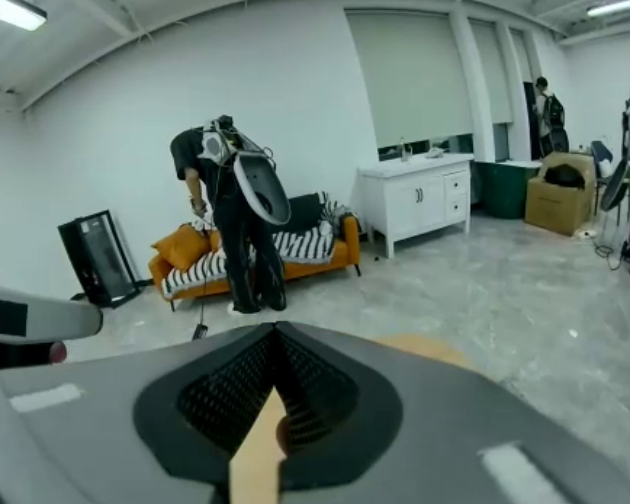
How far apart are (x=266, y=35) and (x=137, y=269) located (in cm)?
285.6

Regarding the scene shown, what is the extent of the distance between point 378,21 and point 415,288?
8.721ft

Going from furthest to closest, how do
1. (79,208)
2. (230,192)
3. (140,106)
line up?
(79,208), (140,106), (230,192)

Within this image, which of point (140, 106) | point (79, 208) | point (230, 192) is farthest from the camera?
point (79, 208)

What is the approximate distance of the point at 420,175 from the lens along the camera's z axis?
1.755m

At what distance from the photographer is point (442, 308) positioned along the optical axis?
134.9cm

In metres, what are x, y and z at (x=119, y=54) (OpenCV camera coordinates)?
(-1.893, -1.931, 1.110)

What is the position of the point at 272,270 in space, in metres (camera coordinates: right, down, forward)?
(-0.295, 0.135, 1.522)

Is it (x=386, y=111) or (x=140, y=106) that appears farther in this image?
(x=386, y=111)

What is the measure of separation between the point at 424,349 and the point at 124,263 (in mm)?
2733

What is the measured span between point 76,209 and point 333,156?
2976 mm

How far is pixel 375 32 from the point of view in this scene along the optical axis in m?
1.642

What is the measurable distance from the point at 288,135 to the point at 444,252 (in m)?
1.776

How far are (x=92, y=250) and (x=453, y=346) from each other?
3.020 meters

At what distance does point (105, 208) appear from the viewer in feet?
5.596

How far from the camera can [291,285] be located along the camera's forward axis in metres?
1.918

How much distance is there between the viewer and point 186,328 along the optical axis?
5.024ft

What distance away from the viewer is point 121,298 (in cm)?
189.2

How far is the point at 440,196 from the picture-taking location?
1.875 metres

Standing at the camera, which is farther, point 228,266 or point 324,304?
point 324,304

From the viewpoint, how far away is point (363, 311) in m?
1.486

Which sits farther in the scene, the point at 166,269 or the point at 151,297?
the point at 151,297

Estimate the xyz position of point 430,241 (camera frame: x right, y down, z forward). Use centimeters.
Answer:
(114.9, -7.7, 213.0)
